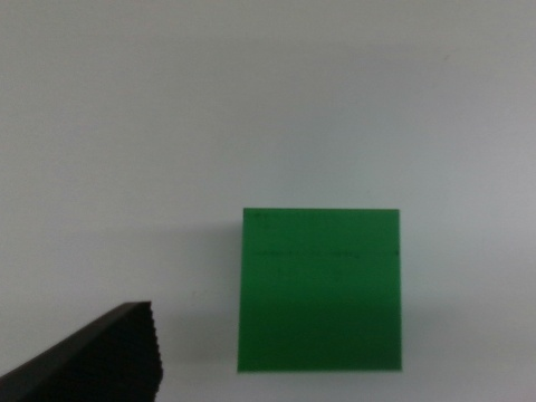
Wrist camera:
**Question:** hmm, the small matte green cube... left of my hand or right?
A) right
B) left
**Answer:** B

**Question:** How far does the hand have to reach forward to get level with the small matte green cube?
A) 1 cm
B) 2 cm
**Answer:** B

